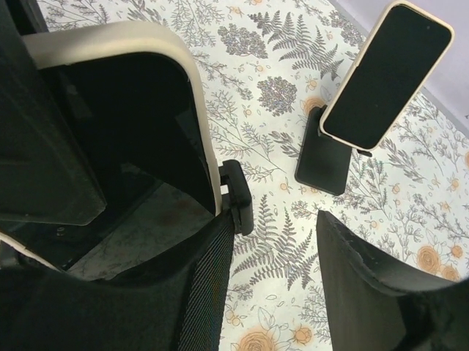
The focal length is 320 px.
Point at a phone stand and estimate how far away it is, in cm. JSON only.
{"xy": [323, 164], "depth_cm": 42.0}
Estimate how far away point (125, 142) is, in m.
0.105
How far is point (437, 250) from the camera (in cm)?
44.9
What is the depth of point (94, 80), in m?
0.082
